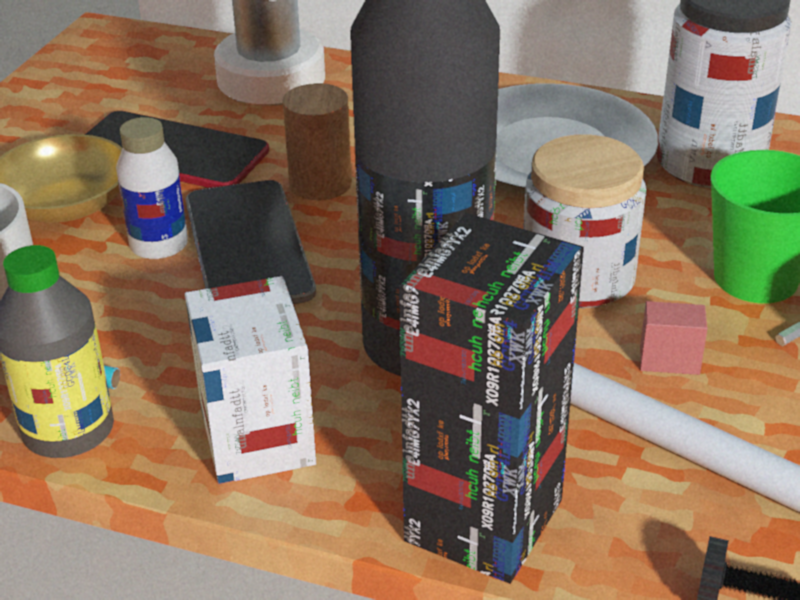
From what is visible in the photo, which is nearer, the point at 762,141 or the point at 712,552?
the point at 712,552

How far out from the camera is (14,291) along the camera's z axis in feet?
2.502

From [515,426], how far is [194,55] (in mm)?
709

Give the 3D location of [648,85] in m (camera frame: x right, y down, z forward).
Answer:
(0.249, -0.215, 1.311)

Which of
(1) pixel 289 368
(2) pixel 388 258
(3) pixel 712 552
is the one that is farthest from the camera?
(2) pixel 388 258

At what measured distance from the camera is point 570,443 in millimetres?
822

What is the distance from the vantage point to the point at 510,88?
1156mm

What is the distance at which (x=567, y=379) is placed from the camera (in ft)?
2.346

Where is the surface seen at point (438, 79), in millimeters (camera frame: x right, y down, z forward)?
(22, -124, 737)

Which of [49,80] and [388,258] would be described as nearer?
[388,258]

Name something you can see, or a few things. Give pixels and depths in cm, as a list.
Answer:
- cylinder (318, 141): 101.4 cm
- box (252, 378): 75.5 cm

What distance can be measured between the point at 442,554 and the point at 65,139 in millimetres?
522

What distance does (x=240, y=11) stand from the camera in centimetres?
114.2

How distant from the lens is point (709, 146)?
102.4cm

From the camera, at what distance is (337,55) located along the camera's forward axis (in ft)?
4.091

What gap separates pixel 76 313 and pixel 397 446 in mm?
213

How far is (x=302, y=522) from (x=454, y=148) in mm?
238

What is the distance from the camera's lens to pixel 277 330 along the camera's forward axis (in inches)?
30.07
